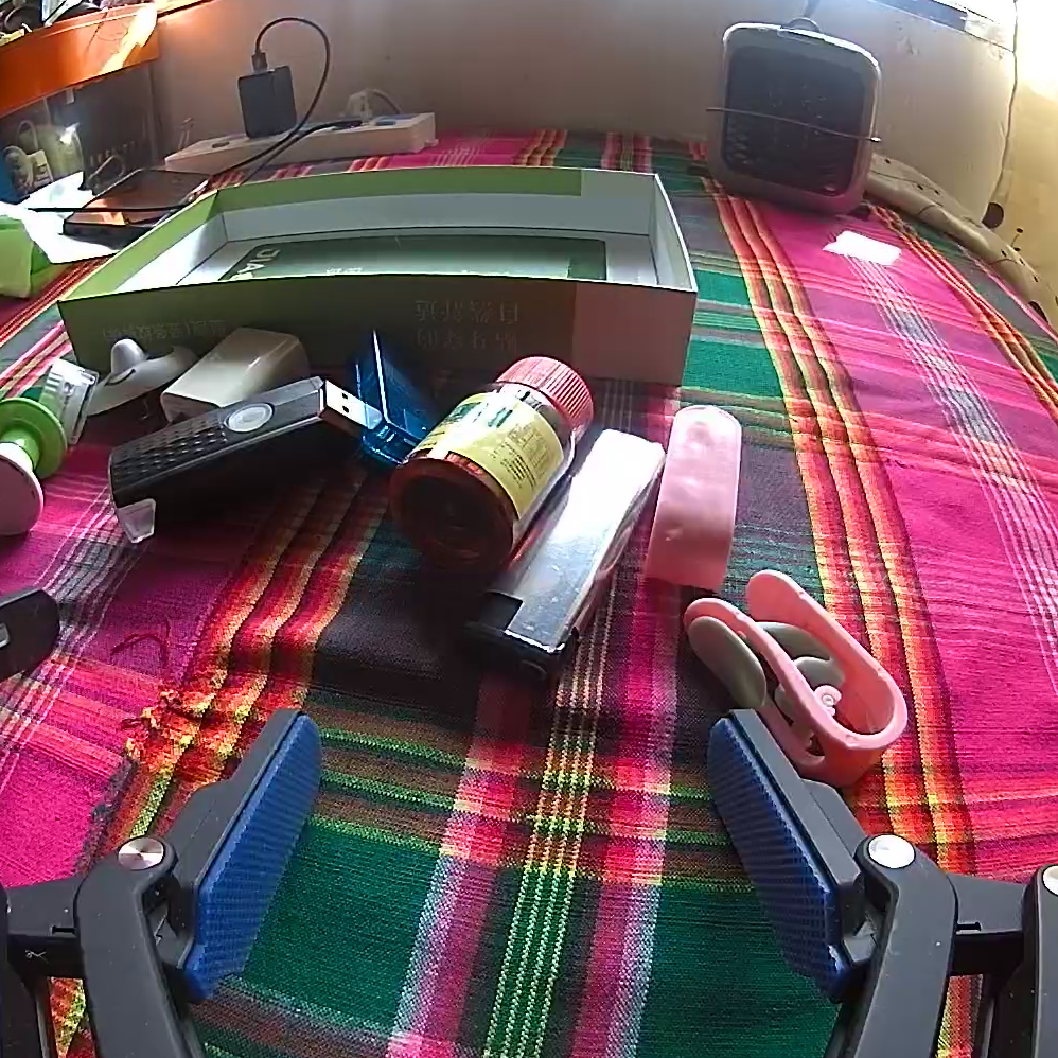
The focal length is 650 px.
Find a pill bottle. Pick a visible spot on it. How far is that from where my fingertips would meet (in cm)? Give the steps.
Where the fingertips would meet: pixel (514, 733), depth ≈ 12.9 cm
Pill bottle: pixel (469, 490), depth ≈ 13.5 cm
Forward = object depth - fingertip depth = 13.5 - 12.9 = 0.6 cm
Right of the fingertips ≈ -0.9 cm
Down from the fingertips ≈ -5.0 cm
Total distance = √(forward² + right² + down²) = √(0.6² + (-0.9)² + (-5.0)²) = 5.1 cm
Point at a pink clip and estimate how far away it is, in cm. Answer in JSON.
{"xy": [869, 720], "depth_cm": 11.1}
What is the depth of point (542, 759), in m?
0.122
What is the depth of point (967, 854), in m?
0.098
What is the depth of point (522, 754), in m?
0.122
